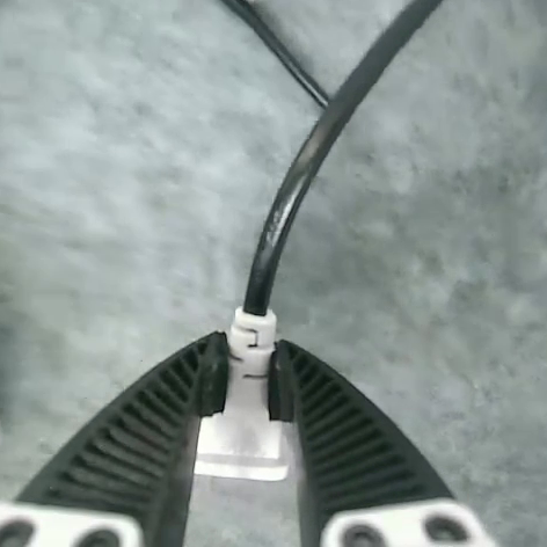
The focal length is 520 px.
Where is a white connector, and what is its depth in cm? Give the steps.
Pixel: (240, 443)
Opposite edges: (240, 477), (255, 315)
Size in the image = √((255 − 240)² + (477 − 315)²) = 163 px
Actual size ≈ 4.0 cm
Distance from the camera = focal length × actual size / size in the image = 520 × 4.0 / 163 = 12.8 cm
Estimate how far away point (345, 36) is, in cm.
13.9
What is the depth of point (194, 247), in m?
0.15
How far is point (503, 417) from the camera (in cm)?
15.3
